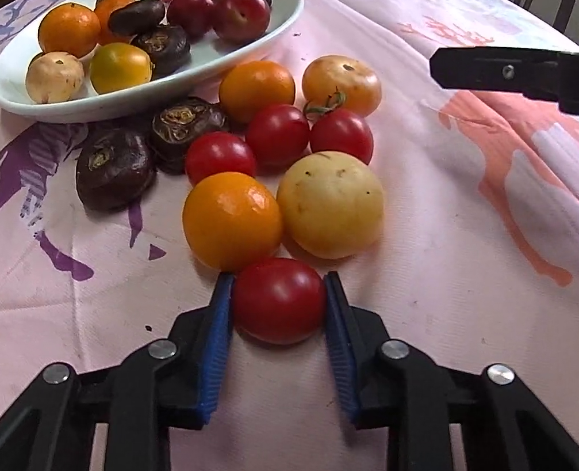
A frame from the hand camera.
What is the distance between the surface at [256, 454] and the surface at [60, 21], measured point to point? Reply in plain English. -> Approximately 262 mm.
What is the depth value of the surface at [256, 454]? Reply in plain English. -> Its depth is about 99 mm.
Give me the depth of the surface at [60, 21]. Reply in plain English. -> Roughly 166 mm.
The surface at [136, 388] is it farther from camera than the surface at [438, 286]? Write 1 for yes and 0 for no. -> 0
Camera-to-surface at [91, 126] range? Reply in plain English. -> Around 187 mm.
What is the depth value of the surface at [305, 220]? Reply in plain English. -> The surface at [305, 220] sits about 123 mm away.
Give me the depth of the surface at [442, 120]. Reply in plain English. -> 185 mm from the camera.
